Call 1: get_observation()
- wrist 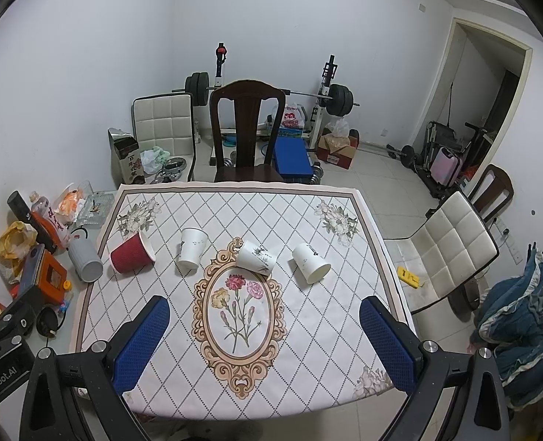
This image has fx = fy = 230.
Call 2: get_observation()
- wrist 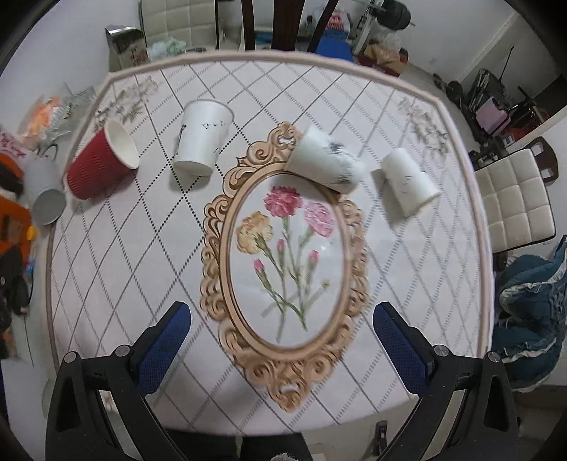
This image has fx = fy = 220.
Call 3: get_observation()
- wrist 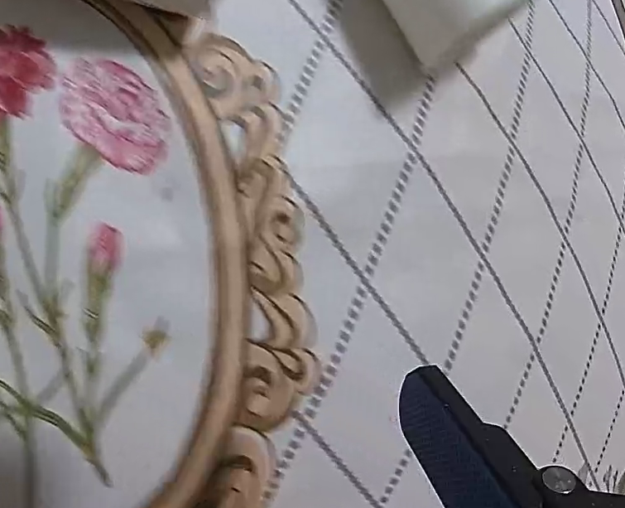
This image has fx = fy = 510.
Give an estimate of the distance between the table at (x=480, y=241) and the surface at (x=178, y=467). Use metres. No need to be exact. 0.17
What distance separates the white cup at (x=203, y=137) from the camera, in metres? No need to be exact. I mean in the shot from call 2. 0.23
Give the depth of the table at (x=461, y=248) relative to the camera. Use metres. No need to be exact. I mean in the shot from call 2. 0.32
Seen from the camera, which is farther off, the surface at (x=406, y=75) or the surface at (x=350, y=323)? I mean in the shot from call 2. surface at (x=406, y=75)
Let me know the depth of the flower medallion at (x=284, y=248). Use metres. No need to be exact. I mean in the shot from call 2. 0.27
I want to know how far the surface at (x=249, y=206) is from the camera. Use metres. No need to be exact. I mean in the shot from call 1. 0.72
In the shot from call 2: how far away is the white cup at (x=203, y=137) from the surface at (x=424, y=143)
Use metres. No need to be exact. 0.42
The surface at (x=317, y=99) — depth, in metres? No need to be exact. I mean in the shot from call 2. 0.33
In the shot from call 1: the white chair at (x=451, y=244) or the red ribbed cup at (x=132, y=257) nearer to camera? red ribbed cup
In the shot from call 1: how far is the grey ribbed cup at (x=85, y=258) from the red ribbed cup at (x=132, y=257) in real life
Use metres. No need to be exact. 0.14
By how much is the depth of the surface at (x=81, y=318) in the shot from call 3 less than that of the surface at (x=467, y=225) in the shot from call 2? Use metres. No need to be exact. 0.16
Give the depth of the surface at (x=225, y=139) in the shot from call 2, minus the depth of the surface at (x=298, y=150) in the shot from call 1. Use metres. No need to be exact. -1.63
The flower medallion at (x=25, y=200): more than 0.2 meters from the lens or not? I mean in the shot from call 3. nope
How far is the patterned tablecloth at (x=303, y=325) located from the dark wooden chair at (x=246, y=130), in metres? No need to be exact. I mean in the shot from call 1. 1.11
